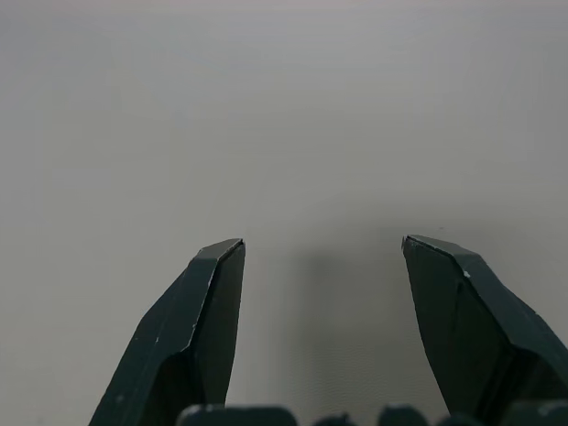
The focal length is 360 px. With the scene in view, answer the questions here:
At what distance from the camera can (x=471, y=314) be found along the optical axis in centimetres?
6.7

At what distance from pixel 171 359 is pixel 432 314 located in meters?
0.06

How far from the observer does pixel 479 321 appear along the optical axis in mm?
65

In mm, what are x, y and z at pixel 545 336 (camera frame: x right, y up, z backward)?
(44, -21, -60)

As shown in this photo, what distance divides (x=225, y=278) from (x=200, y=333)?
0.02 m

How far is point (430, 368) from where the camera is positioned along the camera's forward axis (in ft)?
0.26

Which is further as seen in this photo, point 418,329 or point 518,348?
point 418,329

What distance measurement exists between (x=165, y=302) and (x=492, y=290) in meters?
0.06

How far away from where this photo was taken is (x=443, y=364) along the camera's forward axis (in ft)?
0.25

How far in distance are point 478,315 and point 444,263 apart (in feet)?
0.05

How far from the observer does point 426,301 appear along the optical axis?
86 mm

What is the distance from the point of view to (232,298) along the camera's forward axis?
80 mm

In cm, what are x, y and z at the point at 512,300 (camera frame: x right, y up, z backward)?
(4.1, -1.6, -6.5)

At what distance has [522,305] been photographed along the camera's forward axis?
6.5 cm

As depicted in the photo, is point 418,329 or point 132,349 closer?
point 132,349

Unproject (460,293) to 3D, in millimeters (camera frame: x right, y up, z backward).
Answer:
(35, -16, -70)

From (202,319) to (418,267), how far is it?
0.184ft

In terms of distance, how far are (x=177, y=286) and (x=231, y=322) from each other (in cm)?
1.6

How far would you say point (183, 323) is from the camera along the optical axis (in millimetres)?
62

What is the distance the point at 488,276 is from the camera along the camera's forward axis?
7.0 cm
